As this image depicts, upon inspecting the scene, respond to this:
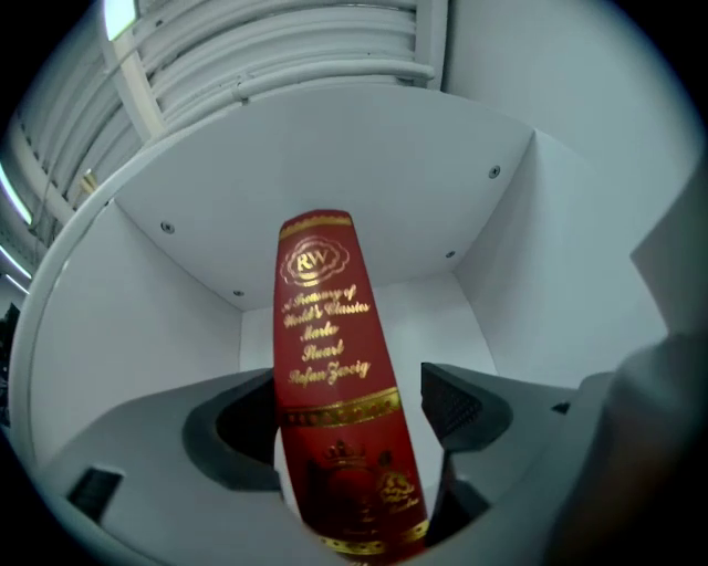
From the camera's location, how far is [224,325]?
182 millimetres

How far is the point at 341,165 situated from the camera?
9.8 cm

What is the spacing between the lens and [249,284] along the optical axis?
0.182 metres

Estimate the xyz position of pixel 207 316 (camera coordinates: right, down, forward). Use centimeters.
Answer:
(-17.2, 3.9, 15.5)

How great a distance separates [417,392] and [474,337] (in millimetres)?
120

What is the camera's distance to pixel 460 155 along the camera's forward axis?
99mm

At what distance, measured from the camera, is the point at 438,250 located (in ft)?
0.676

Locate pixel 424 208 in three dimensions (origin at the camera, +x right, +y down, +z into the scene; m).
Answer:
(0.064, -0.070, 0.142)

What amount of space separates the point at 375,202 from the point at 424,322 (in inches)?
7.00

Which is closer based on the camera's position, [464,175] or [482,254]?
[464,175]

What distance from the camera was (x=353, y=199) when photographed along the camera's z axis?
12.3 cm

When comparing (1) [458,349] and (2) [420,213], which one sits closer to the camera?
(2) [420,213]

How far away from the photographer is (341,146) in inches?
3.44

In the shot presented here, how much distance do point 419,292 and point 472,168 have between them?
0.180m

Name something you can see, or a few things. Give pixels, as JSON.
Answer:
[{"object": "book", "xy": [332, 376]}]

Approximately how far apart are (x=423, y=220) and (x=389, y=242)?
0.135ft

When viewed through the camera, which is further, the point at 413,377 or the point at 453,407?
the point at 413,377

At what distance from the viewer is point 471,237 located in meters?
0.196
